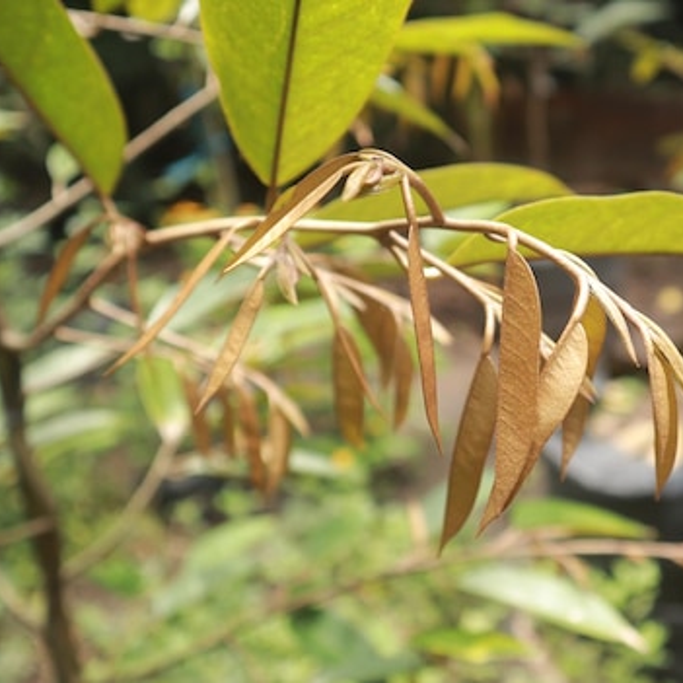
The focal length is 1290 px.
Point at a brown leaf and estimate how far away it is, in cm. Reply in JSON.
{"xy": [516, 386], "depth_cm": 31.8}
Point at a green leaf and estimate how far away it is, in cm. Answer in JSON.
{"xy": [662, 230], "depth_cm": 41.7}
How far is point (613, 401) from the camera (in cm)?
148.5
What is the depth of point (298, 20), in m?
0.379
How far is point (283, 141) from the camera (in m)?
0.409
